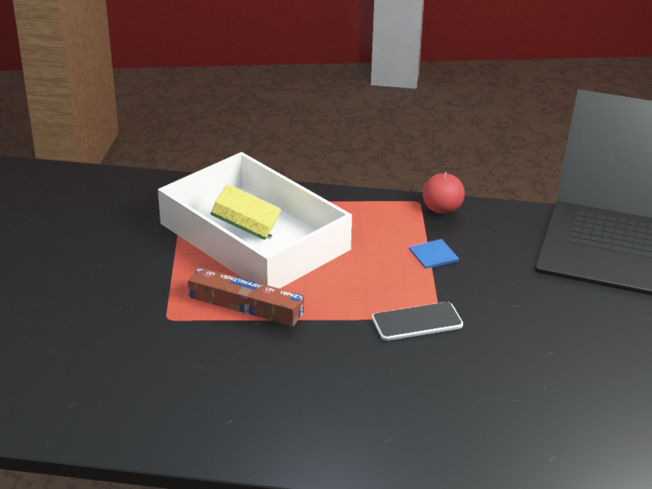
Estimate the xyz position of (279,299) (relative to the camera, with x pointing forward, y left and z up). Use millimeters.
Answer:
(1931, 77, -91)

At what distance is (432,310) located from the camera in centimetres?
196.0

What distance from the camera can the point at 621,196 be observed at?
2212mm

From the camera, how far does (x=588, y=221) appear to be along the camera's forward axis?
2.184 metres

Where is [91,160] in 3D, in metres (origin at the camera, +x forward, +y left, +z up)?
(3.851, 0.770, 0.275)

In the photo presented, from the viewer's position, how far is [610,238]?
2139 mm

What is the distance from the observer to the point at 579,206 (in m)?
2.227

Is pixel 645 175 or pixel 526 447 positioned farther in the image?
pixel 645 175

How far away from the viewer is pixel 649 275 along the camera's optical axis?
204.7 centimetres

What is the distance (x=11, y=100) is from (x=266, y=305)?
268.6cm

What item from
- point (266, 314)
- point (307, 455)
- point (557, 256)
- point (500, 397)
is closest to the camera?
point (307, 455)

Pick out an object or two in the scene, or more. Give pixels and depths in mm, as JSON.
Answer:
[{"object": "phone", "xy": [416, 321], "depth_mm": 1934}, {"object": "tile", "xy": [433, 253], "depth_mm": 2100}]

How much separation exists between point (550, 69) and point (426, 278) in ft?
9.001

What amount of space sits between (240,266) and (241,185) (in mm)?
296

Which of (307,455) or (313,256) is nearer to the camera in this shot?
(307,455)

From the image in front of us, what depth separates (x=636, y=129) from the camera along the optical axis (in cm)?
220.2

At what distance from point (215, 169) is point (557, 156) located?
2.087 metres

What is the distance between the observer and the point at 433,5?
450.4 cm
